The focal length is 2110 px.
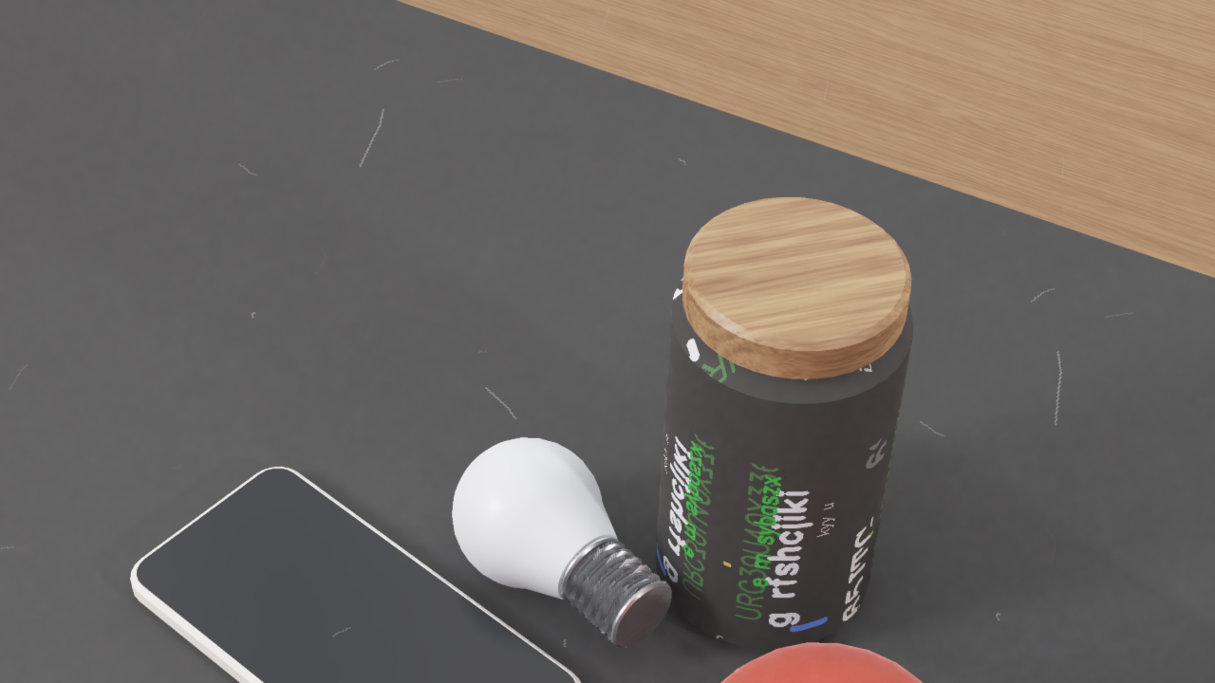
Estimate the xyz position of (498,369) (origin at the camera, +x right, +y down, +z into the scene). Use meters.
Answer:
(-0.040, 0.010, 0.767)

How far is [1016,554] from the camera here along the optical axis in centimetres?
71.0

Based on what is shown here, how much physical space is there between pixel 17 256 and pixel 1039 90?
161.4 cm

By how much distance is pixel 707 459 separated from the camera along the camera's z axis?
62.2 centimetres

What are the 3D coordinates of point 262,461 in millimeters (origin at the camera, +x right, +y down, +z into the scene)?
(-120, 42, 732)

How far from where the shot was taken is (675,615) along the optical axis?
68.8 centimetres

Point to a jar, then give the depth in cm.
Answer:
(780, 418), 59.7 cm

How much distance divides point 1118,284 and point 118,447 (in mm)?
379

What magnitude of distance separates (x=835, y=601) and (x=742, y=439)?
85 mm

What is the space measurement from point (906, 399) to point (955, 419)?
0.019 m

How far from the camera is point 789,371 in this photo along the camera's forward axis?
58.8cm

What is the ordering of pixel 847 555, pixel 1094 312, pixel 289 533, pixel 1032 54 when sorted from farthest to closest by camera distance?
pixel 1032 54
pixel 1094 312
pixel 289 533
pixel 847 555

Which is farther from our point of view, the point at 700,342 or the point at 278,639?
the point at 278,639

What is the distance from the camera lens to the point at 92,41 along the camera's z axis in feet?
2.960

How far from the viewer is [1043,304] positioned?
79.9 centimetres

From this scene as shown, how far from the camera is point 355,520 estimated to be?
703mm

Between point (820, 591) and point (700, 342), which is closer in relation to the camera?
point (700, 342)

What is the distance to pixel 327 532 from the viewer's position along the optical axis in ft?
2.292
